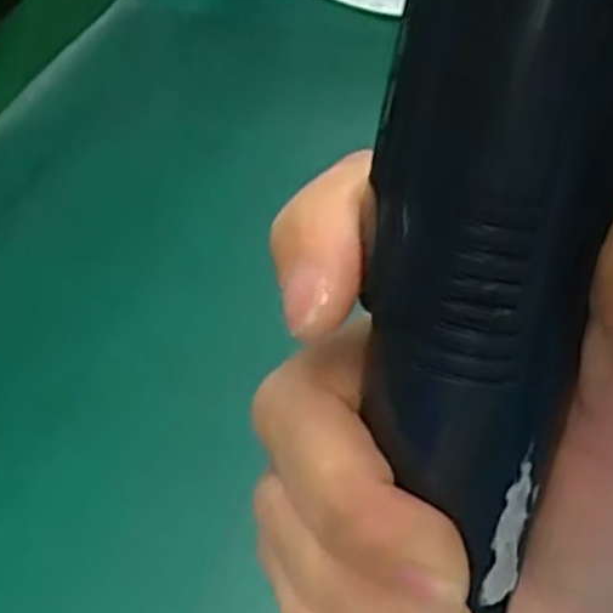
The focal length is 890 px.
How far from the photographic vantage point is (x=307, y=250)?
0.441 feet

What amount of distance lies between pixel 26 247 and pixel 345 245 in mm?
338

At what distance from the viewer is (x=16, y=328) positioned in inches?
15.21

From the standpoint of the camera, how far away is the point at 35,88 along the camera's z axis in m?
0.50

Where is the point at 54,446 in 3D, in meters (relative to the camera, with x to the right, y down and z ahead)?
(-0.097, 0.053, 0.333)

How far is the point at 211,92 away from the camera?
54.2 centimetres

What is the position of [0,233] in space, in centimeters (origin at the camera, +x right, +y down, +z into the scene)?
(-15.2, -3.6, 43.7)

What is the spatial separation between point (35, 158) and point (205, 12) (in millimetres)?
175

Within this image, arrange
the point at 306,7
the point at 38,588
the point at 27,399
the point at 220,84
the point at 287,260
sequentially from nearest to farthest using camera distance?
the point at 287,260, the point at 38,588, the point at 27,399, the point at 220,84, the point at 306,7

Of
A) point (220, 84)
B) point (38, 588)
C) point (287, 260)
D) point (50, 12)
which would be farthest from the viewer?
point (50, 12)

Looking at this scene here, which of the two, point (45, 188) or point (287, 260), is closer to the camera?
point (287, 260)

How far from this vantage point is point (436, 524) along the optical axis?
0.14 meters

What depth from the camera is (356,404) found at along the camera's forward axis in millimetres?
153

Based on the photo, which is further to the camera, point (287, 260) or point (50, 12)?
point (50, 12)

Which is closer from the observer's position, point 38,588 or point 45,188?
point 38,588

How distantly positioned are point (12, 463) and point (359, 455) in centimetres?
22.1

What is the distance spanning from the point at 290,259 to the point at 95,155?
1.248 ft

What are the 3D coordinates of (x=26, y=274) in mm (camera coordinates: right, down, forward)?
(-135, -15, 420)

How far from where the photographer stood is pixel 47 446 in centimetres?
33.4

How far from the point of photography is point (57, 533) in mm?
299

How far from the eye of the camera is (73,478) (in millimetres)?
318

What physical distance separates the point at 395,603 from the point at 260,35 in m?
0.50
